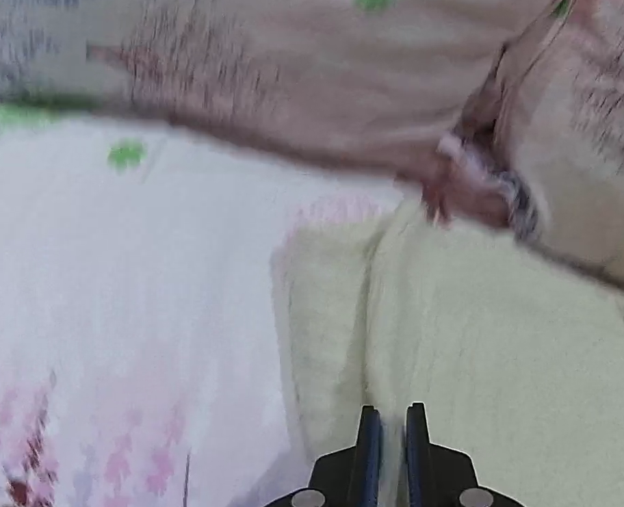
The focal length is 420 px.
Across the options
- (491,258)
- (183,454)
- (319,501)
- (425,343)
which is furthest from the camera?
(491,258)

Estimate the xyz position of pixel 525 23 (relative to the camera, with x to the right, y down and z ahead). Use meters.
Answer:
(0.138, -0.169, 0.240)

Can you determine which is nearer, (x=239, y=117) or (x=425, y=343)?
(x=425, y=343)

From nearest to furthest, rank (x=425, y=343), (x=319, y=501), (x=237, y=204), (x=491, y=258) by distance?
(x=319, y=501) < (x=425, y=343) < (x=237, y=204) < (x=491, y=258)

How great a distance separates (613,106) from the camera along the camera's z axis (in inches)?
8.79

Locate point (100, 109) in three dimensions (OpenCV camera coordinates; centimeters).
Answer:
(-15.3, -10.5, 26.3)

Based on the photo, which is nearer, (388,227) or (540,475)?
(540,475)

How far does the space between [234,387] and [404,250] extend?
12.8cm

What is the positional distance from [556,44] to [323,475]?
309 millimetres

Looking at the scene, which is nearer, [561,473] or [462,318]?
[561,473]

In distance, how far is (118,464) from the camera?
0.122 meters

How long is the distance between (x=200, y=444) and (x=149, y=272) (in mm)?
83

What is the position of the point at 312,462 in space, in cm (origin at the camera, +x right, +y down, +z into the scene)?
(-0.2, 7.4, 14.0)

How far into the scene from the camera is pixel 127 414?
13.6 centimetres

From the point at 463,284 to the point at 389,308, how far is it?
61 mm

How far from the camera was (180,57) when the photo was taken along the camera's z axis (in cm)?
22.7

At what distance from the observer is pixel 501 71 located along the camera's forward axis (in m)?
0.279

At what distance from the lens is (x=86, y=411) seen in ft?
0.431

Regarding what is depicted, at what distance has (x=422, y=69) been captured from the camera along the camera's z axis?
24.0 cm

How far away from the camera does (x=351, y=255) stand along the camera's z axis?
0.725 ft

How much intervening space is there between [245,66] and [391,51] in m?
0.084

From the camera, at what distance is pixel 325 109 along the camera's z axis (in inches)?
9.74

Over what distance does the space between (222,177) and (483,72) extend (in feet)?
0.633
